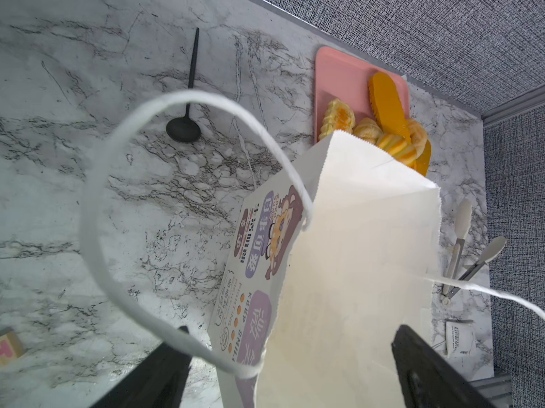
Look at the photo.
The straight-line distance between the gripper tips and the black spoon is 0.350 m.
